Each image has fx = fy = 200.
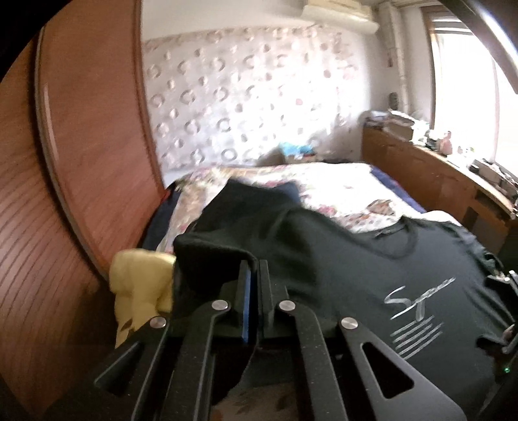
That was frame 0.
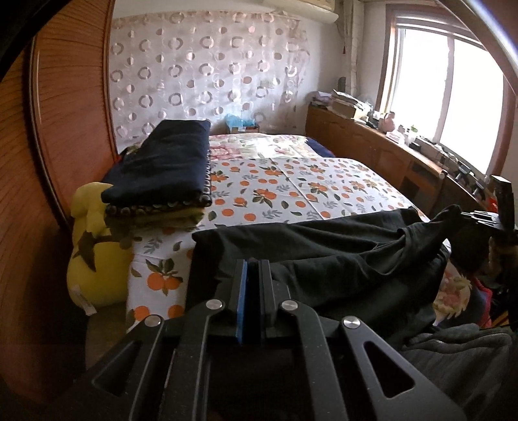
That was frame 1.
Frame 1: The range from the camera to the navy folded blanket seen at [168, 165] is 11 inches.
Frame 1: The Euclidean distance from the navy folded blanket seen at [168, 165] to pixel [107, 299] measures 11 inches.
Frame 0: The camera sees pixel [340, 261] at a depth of 9 inches.
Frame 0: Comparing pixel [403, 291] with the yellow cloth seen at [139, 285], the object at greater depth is the yellow cloth seen at [139, 285].
